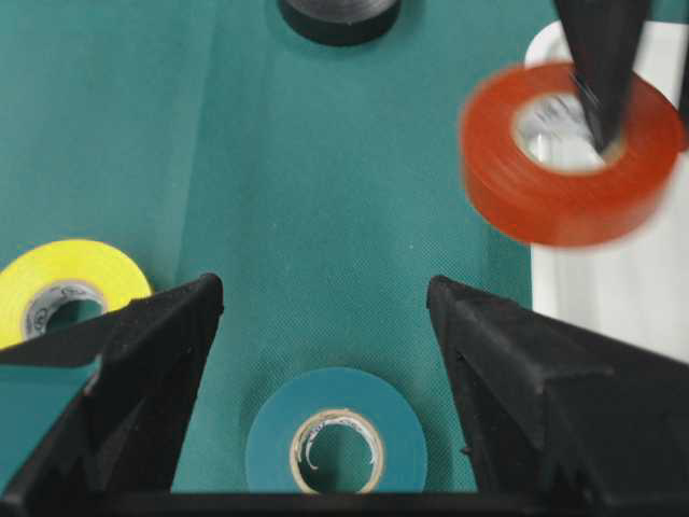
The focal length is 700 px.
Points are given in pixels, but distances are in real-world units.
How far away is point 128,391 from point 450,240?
24.7cm

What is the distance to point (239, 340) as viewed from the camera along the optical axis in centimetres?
30.9

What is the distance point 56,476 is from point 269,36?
332 mm

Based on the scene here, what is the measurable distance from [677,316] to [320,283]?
0.535ft

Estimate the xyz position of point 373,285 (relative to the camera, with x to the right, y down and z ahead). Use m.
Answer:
(0.015, 0.008, 0.321)

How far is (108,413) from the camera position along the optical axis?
93 mm

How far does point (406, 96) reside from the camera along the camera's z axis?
1.188 feet

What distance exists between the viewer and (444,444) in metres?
0.29

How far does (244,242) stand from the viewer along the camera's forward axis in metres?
0.33

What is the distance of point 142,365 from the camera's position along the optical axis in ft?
0.34

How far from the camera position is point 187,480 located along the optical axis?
0.29m

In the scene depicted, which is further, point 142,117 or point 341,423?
point 142,117

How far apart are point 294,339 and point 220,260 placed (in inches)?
2.05

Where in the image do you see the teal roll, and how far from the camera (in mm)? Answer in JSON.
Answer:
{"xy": [336, 444], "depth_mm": 290}

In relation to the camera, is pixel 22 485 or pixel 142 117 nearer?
pixel 22 485

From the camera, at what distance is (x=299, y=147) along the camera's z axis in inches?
13.75

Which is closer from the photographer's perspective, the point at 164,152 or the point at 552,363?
the point at 552,363

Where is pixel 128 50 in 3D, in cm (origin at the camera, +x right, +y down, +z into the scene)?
(-11.2, -11.5, 37.0)
